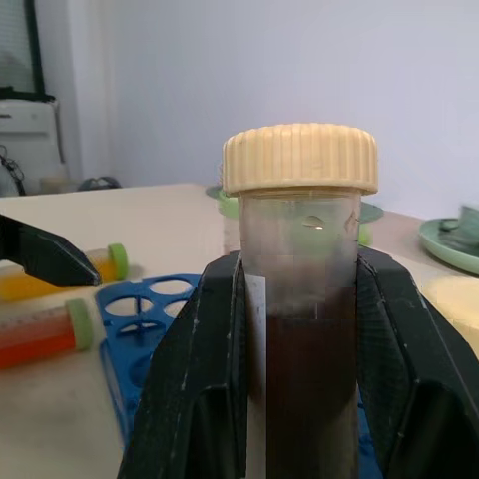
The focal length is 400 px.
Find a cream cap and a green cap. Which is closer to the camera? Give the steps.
Cream cap: at (299, 154), depth ≈ 7.3 cm
Green cap: at (76, 306), depth ≈ 25.9 cm
Comparison: 7.3 < 25.9
Closer: cream cap
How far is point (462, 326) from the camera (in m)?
0.099
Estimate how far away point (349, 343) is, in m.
0.082
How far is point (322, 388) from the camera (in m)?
0.079
